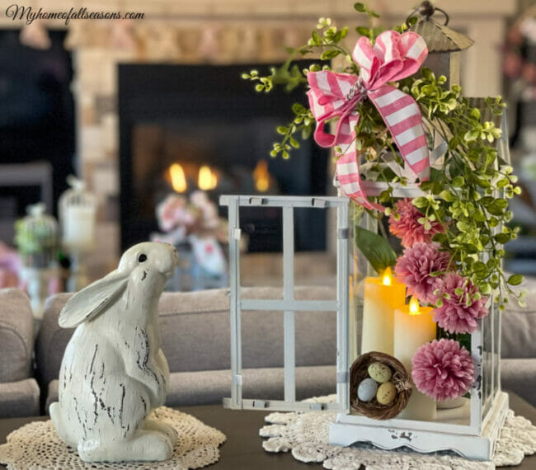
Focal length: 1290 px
Q1. Determine whether the sofa cushion near x=211, y=331 or the white metal lantern near x=351, y=322 is closer to the camera. Reply in plain English.
A1. Of the sofa cushion near x=211, y=331 and the white metal lantern near x=351, y=322, the camera is closer to the white metal lantern.

Q2. Please report the distance between the lens and the white ceramic bunny figurine. Use meters. Reply in plain English.
A2. In camera coordinates, the white ceramic bunny figurine has a depth of 1.86 m.

Q3. Report the point-to-point distance between the white ceramic bunny figurine near x=116, y=363 and the green leafy garland near x=448, y=186. Use meters. Reply in plain English.
A3. A string stretched from the white ceramic bunny figurine near x=116, y=363 to the green leafy garland near x=448, y=186 would measure 0.55 m.

Q4. Let me know the depth of the green leafy garland. Use meters. Reply in plain English.
A4. From the lens, the green leafy garland is about 1.92 m away.

